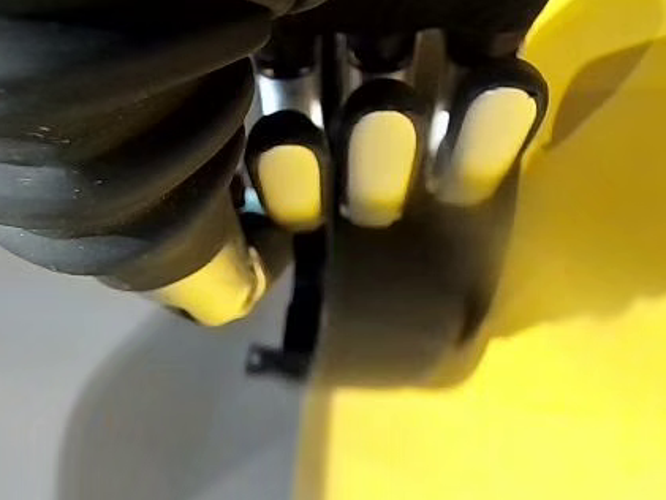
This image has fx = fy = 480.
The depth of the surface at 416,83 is 4.1 inches.
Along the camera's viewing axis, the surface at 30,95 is 1.6 inches out.
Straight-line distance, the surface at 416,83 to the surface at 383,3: 1.0 inches.
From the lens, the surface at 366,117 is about 3.7 inches away.
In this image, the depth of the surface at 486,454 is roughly 5.5 inches.
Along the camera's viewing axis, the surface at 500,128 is 4.1 inches out.
